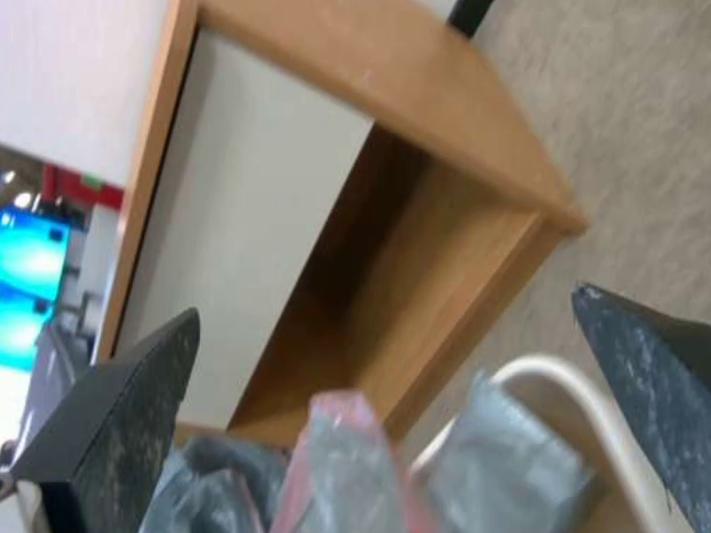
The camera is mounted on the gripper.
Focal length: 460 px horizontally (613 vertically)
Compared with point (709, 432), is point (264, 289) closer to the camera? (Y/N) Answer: N
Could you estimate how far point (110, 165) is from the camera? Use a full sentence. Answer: Point (110, 165) appears at a camera distance of 75.1 cm.
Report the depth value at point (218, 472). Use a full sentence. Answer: Point (218, 472) lies at roughly 99.9 cm from the camera.
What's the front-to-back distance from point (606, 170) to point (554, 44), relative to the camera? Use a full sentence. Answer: From the viewpoint, point (554, 44) is farther than point (606, 170) by approximately 10.2 cm.
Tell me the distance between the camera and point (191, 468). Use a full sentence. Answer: Point (191, 468) sits 101.7 cm from the camera.
